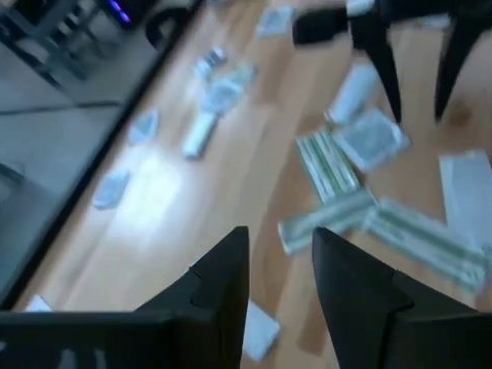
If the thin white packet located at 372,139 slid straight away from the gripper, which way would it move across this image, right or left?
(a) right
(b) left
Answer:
(a)
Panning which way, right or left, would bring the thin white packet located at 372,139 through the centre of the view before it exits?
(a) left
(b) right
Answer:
(b)
